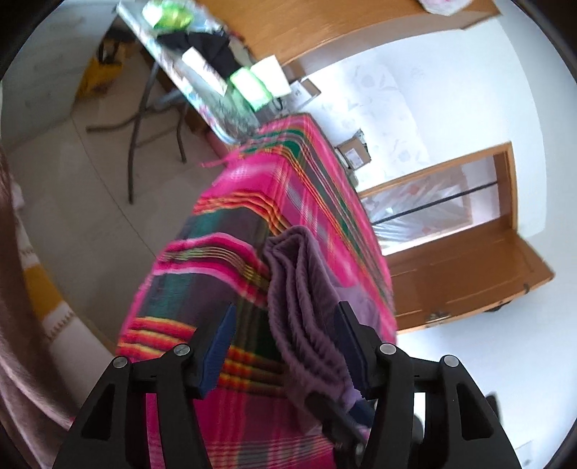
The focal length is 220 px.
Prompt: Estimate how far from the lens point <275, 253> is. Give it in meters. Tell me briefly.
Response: In camera coordinates, point <275, 253> has a depth of 0.181 m.

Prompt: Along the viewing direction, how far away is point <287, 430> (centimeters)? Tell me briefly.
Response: From where the picture was taken, point <287, 430> is about 14.7 cm away.

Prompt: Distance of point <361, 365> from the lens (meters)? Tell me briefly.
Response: From the lens, point <361, 365> is about 0.071 m away.

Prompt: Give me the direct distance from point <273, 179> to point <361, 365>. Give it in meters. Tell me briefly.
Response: The distance of point <273, 179> from point <361, 365> is about 0.210 m.

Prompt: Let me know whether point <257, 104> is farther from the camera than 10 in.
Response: Yes

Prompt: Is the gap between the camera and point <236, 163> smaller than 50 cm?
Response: Yes

